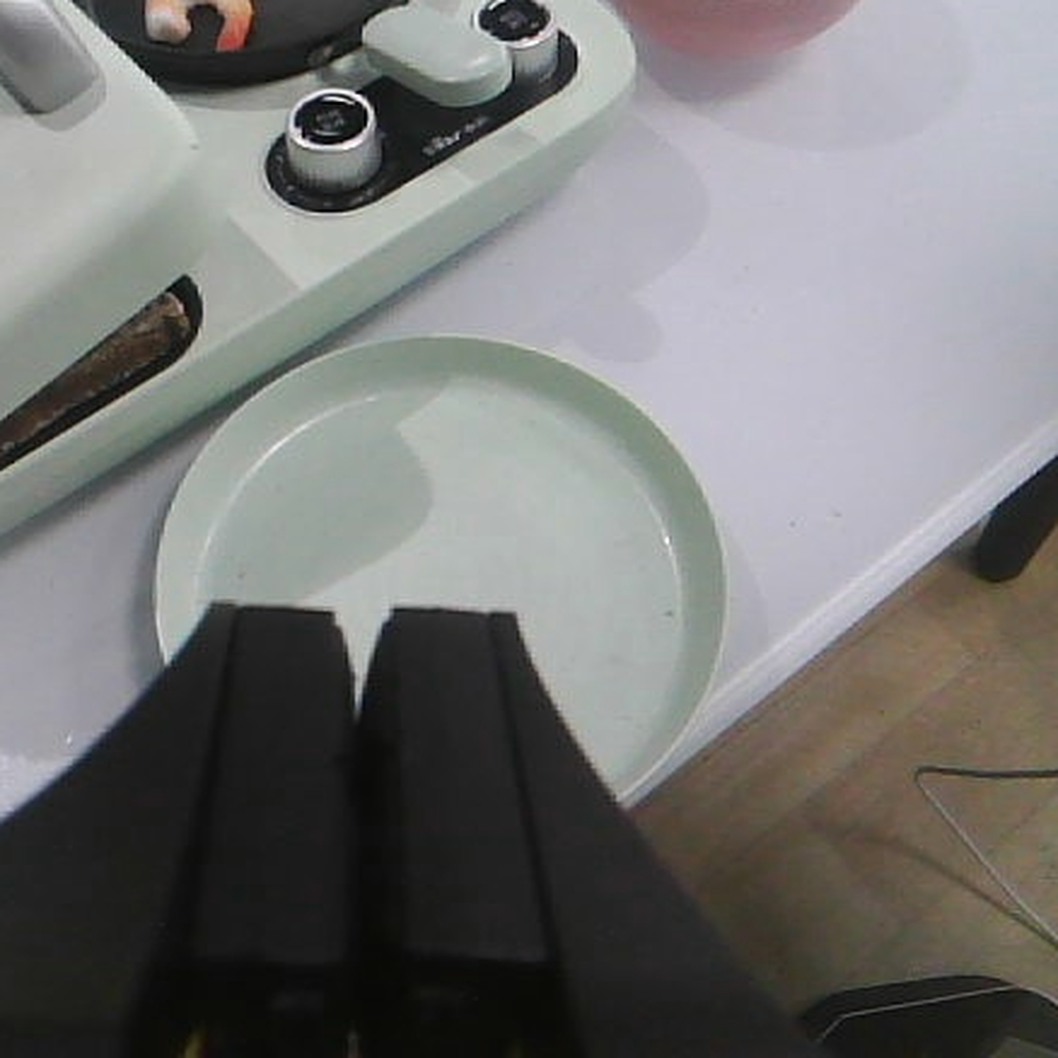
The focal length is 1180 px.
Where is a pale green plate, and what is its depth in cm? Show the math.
Position in the image: (428, 472)
Opposite edges: (202, 455), (723, 619)
Size in the image = sqrt((723 - 202)^2 + (619 - 455)^2) = 546 px
True size ≈ 18.1 cm
Depth = focal length * true size / size in the image = 1180 * 18.1 / 546 = 39.1 cm
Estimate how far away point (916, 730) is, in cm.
115.8
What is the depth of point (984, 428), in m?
0.42
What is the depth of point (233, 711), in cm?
9.5
